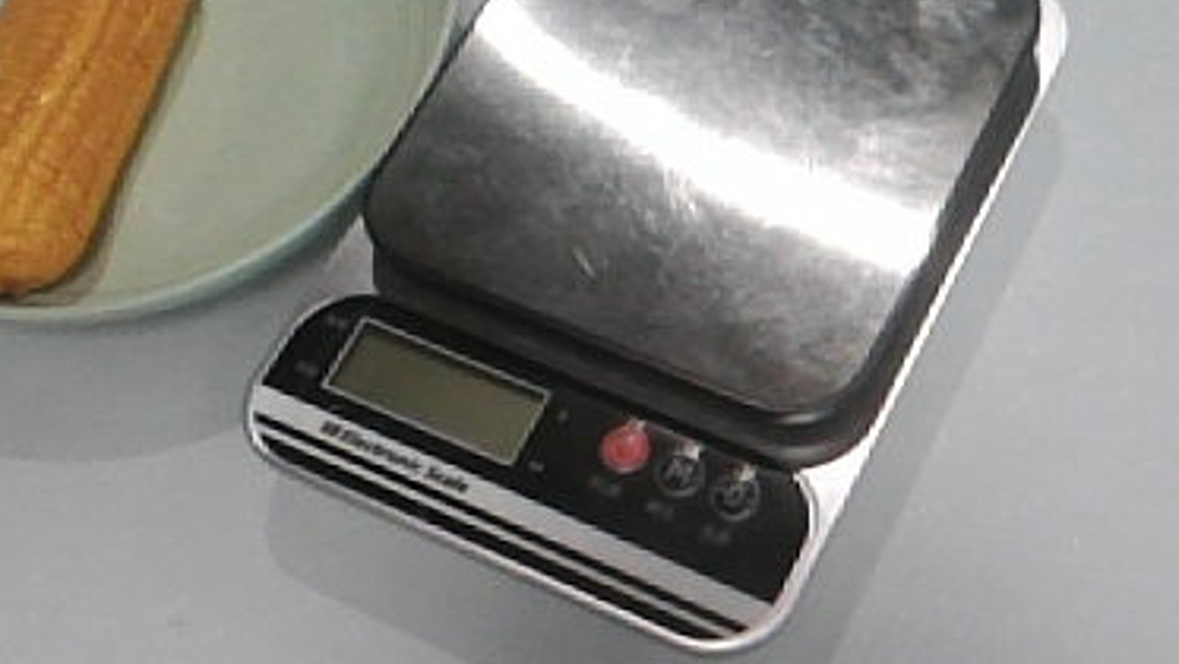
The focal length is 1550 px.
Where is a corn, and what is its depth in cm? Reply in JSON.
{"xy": [30, 140], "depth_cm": 40.1}
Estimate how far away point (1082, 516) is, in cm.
37.5
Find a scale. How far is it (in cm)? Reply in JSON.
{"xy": [678, 203], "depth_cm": 37.9}
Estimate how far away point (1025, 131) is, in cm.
39.6
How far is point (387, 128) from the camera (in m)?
0.431
